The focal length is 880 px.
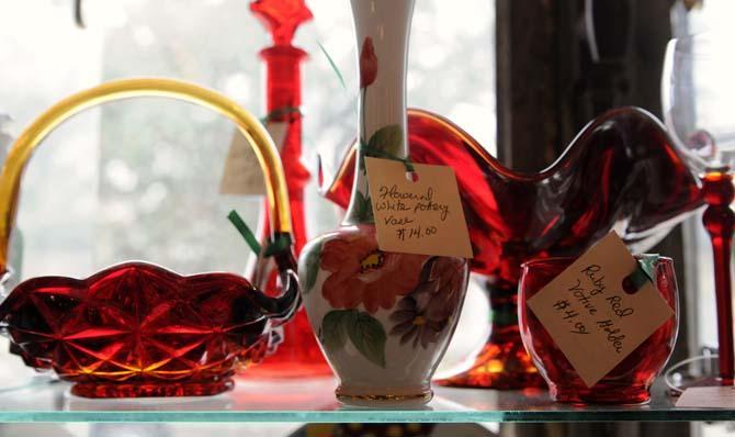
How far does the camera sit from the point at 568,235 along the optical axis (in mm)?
711

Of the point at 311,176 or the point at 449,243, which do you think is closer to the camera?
the point at 449,243

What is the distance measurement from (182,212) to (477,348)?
0.47 m

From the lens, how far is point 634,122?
72 centimetres

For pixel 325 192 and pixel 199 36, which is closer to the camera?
pixel 325 192

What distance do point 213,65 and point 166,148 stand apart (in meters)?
0.12

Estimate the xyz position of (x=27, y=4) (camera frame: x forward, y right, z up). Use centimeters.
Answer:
(104, -40, 25)

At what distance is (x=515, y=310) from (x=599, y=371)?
0.63 ft

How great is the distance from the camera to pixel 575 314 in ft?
1.86

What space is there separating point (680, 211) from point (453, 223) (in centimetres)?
23

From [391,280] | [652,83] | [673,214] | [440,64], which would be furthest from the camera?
[440,64]

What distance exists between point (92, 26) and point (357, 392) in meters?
0.69

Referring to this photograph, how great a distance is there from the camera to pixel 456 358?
106 cm

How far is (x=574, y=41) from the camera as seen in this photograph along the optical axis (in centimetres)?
92

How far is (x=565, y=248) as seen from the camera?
0.71 meters

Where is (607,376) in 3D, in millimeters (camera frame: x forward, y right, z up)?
(567, 155, -102)

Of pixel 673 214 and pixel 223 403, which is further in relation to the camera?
pixel 673 214

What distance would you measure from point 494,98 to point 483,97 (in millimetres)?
110

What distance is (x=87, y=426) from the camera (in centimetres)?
73

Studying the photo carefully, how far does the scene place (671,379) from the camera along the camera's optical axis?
72 cm

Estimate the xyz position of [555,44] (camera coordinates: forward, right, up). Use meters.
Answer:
(0.92, 0.20, 0.18)

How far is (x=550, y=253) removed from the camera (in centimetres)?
71

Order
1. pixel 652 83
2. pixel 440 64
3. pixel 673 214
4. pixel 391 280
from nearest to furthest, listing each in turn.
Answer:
1. pixel 391 280
2. pixel 673 214
3. pixel 652 83
4. pixel 440 64
